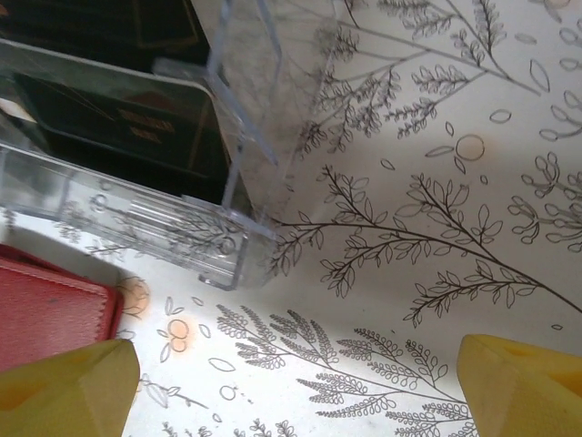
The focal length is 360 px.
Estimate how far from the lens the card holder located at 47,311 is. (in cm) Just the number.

14.4

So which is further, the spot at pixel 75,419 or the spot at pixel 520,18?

spot at pixel 520,18

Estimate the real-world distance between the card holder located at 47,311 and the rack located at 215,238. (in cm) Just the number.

7.6

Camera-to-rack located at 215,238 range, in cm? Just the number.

14.1

